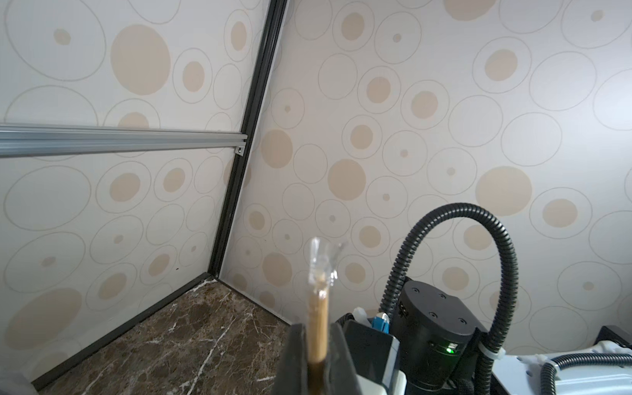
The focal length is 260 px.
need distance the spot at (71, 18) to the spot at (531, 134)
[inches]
~31.9in
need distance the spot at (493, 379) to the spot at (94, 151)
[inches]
~24.1in
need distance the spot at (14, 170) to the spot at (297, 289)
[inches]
~25.9in
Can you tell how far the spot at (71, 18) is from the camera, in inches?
~13.0in
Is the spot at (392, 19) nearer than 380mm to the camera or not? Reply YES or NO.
NO
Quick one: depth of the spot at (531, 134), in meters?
~0.544m
